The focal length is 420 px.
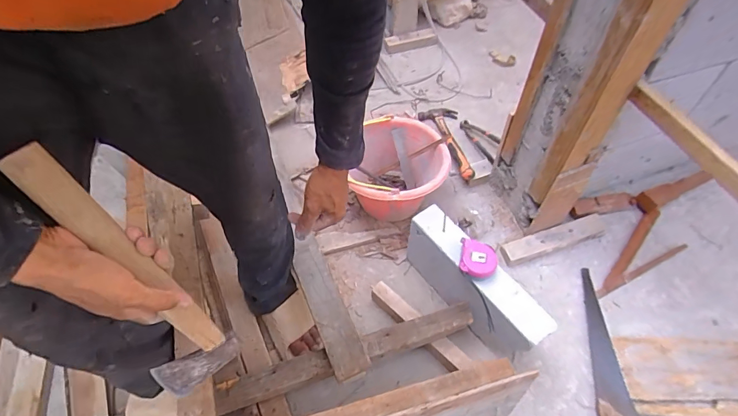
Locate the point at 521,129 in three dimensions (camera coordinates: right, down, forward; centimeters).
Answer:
(38.9, -20.1, 106.4)

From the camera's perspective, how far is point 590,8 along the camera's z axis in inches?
29.30

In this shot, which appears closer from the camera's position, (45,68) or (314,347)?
(45,68)

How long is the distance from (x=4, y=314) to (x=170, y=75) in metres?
0.31

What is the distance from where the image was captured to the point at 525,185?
1132 mm

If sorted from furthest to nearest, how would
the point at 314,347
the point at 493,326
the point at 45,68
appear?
the point at 314,347 → the point at 493,326 → the point at 45,68

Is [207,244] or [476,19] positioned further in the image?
[476,19]

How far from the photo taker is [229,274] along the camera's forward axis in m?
1.09

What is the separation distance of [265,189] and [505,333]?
0.57m

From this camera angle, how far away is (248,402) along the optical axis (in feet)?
2.75

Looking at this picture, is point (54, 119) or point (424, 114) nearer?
point (54, 119)

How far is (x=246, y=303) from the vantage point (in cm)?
104.7

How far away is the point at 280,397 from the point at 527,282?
2.276ft

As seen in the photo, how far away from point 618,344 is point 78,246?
113.3 cm

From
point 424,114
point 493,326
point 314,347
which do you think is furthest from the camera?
point 424,114

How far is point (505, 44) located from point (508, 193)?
824mm

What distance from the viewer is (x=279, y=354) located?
1.02 metres

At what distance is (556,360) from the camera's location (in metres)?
1.00

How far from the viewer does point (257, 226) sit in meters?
0.71

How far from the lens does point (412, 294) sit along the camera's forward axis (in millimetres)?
1129

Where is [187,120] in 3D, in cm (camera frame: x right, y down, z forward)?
(-24.0, -11.5, 55.1)

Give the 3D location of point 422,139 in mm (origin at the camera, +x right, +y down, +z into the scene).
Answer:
(158, -205, 1242)

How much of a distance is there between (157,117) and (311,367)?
583 millimetres
